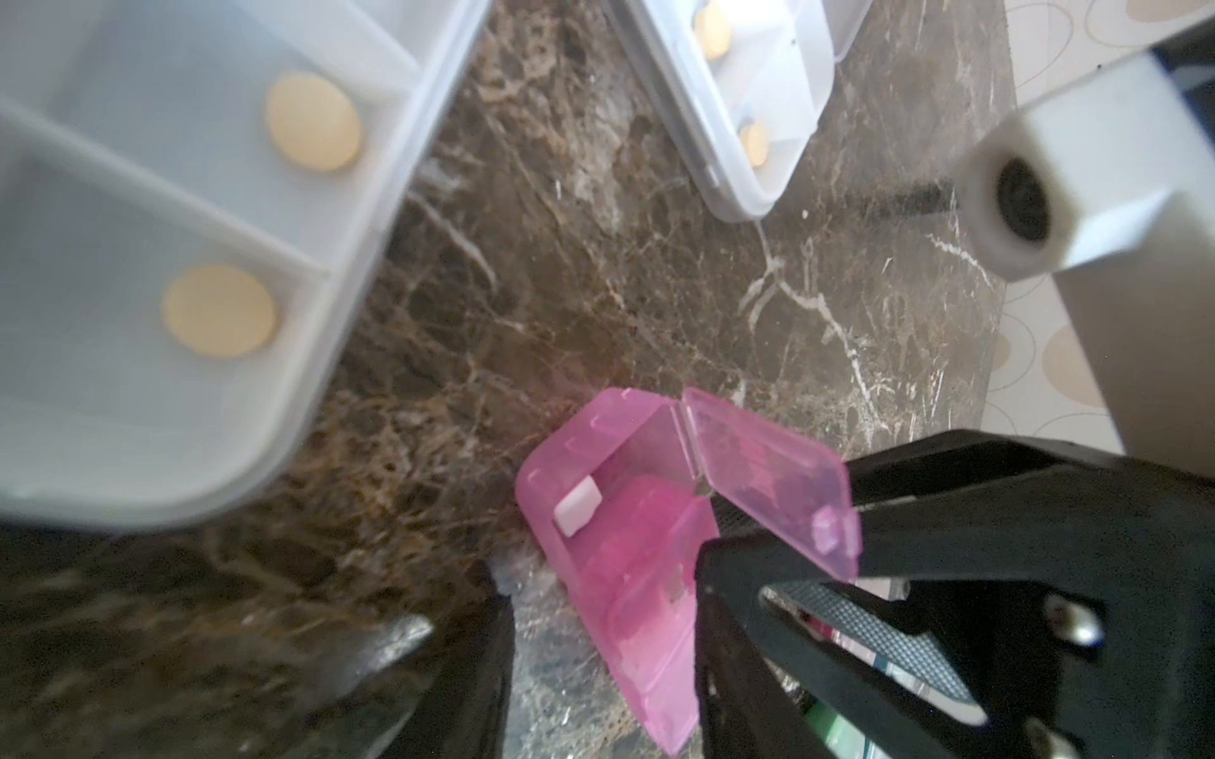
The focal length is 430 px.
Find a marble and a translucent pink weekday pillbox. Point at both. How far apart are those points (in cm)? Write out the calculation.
Marble: pixel (250, 634), depth: about 6.8 cm
Translucent pink weekday pillbox: pixel (597, 507), depth: about 10.5 cm
Difference across the image: about 5.5 cm
Depth difference = 10.5 - 6.8 = 3.7 cm
Distance = sqrt(difference across the image^2 + depth difference^2) = sqrt(5.5^2 + 3.7^2) = 6.6 cm
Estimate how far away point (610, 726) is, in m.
0.128
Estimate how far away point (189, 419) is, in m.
0.054
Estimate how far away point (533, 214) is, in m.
0.092
